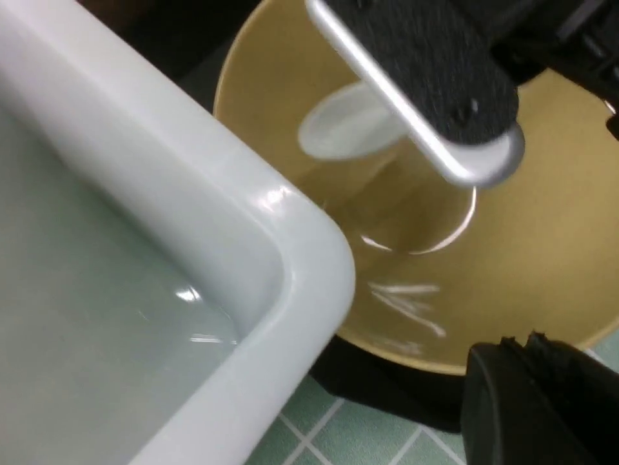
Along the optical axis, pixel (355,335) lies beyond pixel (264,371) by 65 millimetres.
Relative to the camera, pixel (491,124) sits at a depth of 148 millimetres.
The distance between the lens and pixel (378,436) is 307 millimetres.
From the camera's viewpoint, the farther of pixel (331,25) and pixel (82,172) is pixel (82,172).
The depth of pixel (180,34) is 382 millimetres.
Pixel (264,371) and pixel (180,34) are 277 millimetres apart.
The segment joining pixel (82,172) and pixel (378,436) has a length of 219 millimetres.
